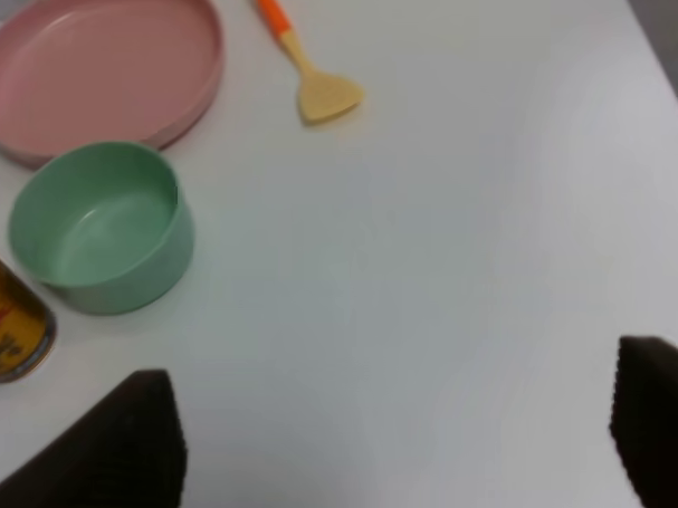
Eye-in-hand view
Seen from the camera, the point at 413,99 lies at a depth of 0.539 metres.
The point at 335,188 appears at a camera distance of 0.498 metres.
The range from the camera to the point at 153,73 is 0.576 metres.
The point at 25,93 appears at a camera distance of 0.574 metres.
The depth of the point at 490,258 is 0.454 metres.
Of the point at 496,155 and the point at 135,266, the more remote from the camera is the point at 496,155.
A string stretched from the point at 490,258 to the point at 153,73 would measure 0.327 metres.
